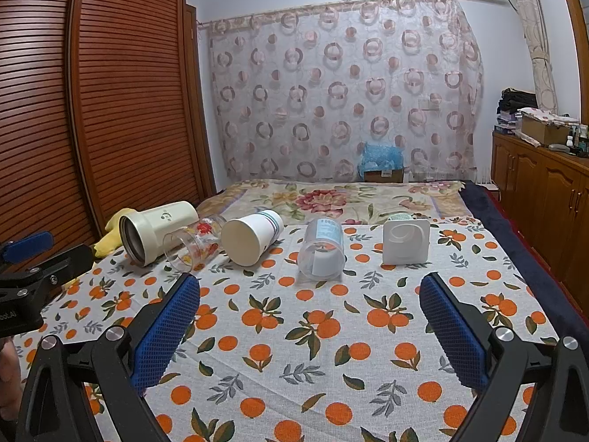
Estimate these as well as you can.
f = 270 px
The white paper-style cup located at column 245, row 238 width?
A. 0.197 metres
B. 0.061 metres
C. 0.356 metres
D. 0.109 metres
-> B.
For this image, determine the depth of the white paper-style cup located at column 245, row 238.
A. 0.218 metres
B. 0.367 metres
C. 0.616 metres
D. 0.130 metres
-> B.
